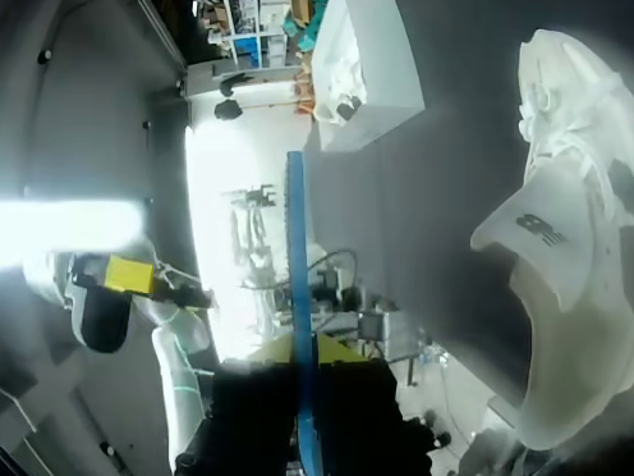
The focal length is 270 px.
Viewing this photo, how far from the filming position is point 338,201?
40.93 inches

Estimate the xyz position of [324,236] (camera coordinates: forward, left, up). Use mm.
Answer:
(1496, -38, 11)

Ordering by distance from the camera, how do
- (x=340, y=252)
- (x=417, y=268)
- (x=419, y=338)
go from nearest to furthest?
1. (x=417, y=268)
2. (x=340, y=252)
3. (x=419, y=338)

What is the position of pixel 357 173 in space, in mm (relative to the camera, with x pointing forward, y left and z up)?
(753, -115, 184)

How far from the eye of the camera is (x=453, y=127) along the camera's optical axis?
308mm

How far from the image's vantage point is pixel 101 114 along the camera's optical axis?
7.178ft

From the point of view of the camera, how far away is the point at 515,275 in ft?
0.403

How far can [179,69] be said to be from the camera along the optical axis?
4035 millimetres

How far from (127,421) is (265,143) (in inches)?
189.77

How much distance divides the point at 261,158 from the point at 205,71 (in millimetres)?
2254

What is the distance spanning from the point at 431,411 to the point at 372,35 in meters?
2.401

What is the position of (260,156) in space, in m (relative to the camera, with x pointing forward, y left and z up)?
(4.637, 1.019, 1.460)

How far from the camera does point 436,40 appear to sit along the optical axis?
27.9 cm

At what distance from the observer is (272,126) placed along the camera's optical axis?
15.241 feet

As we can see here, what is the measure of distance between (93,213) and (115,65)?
83.93 inches

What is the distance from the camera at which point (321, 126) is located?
689 millimetres

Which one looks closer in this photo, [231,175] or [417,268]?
[417,268]

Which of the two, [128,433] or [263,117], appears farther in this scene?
[263,117]

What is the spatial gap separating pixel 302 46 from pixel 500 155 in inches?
129.22

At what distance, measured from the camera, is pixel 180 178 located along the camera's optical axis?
433.9 centimetres

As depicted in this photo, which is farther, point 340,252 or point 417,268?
point 340,252

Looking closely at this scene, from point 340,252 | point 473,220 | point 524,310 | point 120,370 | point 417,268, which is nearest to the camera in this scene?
point 524,310

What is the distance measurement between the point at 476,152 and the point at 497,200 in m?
0.065
